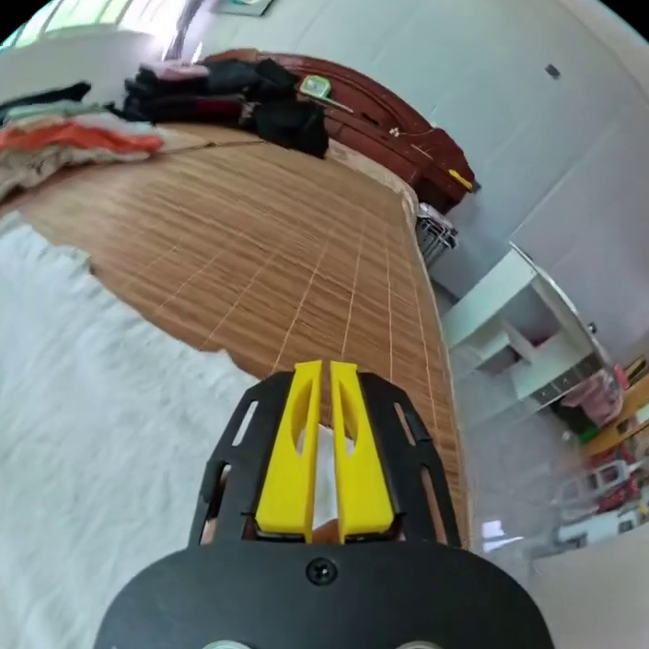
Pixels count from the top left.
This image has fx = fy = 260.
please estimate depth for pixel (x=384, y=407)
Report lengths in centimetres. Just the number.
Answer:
8.7
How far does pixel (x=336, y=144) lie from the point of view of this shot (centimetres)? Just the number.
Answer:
148.2
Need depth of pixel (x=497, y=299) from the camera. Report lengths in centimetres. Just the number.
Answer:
140.3
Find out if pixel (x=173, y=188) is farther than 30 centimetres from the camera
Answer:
yes
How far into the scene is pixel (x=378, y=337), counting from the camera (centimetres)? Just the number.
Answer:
35.4
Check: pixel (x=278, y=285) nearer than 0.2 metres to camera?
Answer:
no
